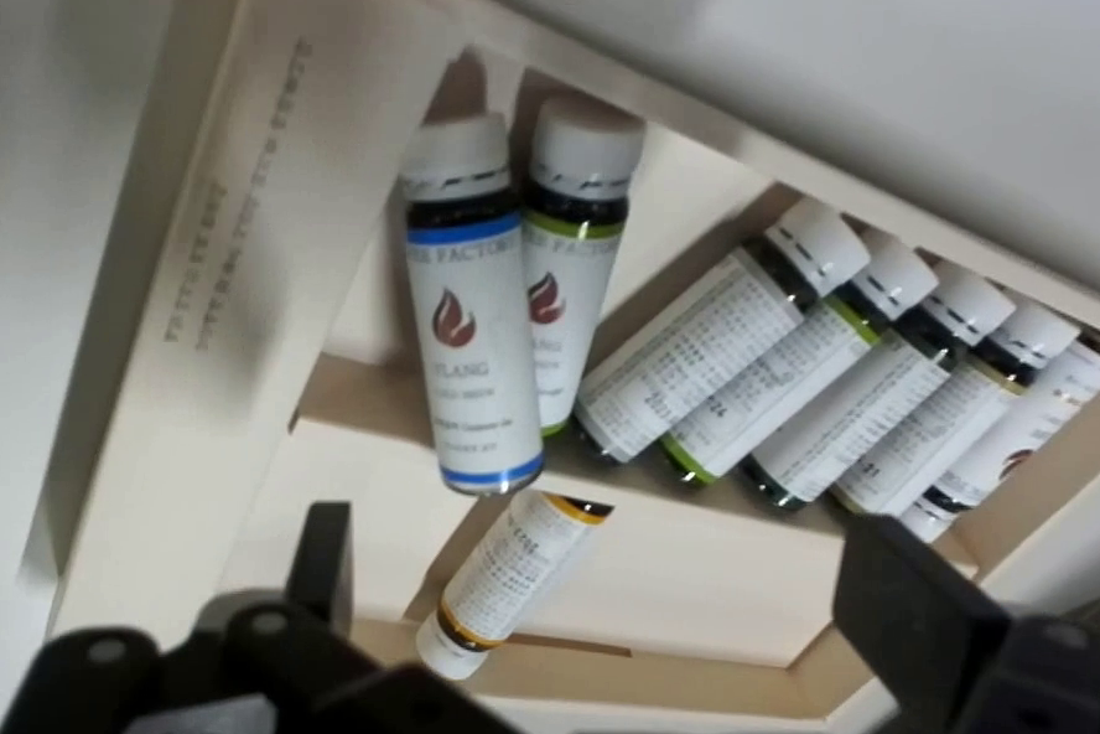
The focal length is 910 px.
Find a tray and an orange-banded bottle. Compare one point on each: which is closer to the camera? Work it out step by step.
Tray: pixel (166, 394), depth ≈ 18.7 cm
Orange-banded bottle: pixel (513, 568), depth ≈ 25.6 cm
Compare the depths: 18.7 < 25.6
Answer: tray
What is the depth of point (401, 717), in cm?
9.0
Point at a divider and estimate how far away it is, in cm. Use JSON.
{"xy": [364, 394], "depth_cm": 21.9}
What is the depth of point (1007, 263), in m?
0.215
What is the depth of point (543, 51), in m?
0.160
